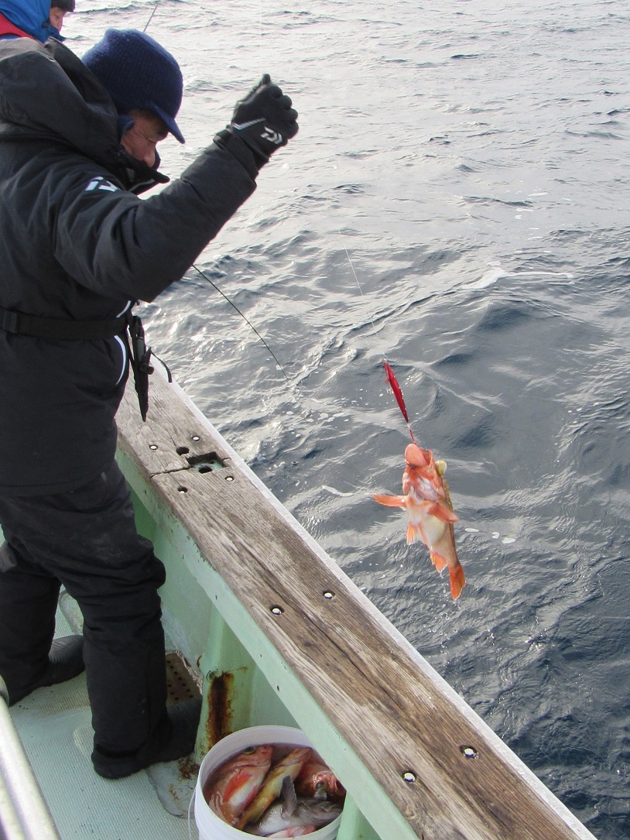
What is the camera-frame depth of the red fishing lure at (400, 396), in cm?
220.1
